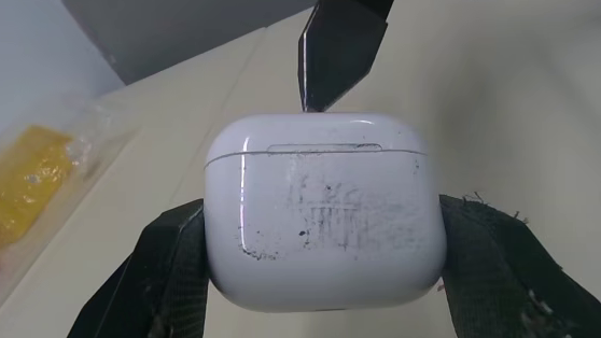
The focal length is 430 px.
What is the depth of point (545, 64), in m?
0.270
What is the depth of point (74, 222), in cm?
43.7
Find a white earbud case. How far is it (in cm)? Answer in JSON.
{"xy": [322, 209], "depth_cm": 8.4}
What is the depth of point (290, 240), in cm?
8.1
